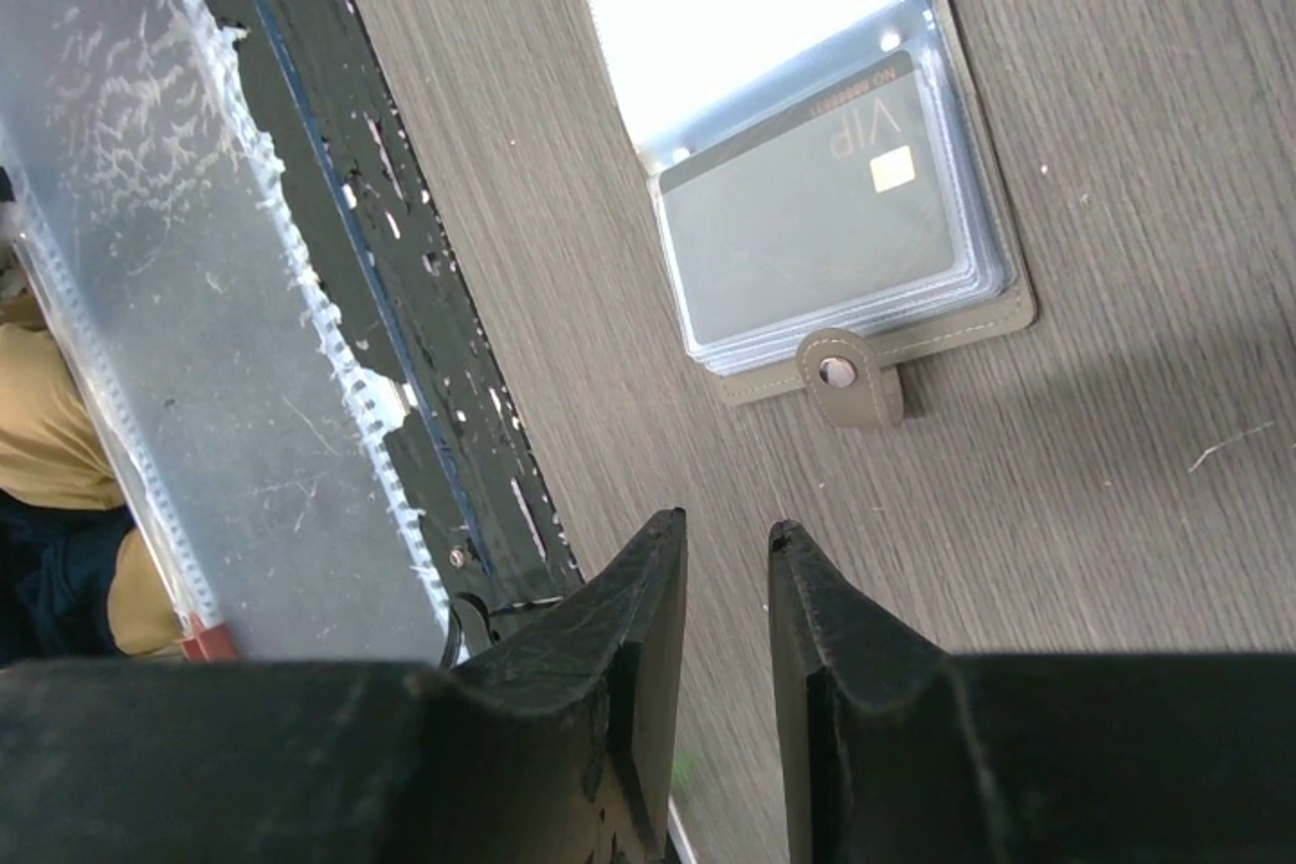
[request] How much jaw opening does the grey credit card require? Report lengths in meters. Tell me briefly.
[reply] Close to 0.053 metres.
